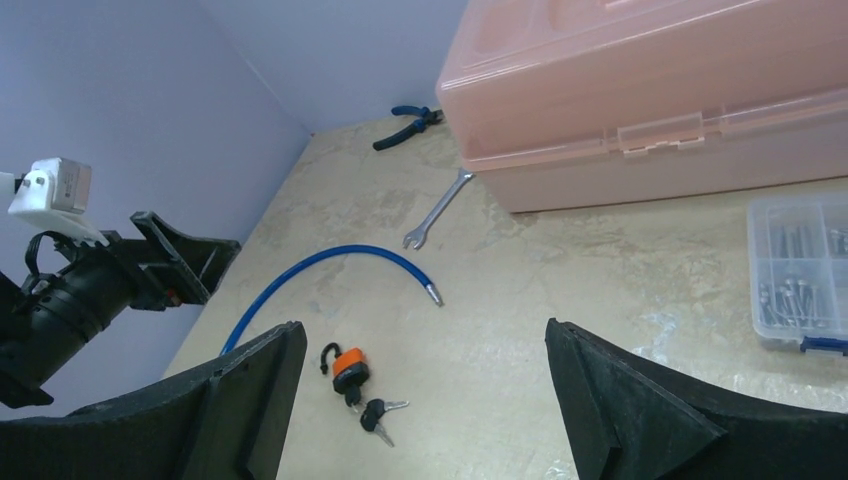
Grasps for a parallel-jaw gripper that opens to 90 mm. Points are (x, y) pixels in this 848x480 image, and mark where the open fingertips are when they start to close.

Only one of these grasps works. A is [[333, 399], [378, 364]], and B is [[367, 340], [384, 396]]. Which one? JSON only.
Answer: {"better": "A", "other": "slips"}

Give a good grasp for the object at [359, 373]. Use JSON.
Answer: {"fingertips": [[332, 395], [374, 353]]}

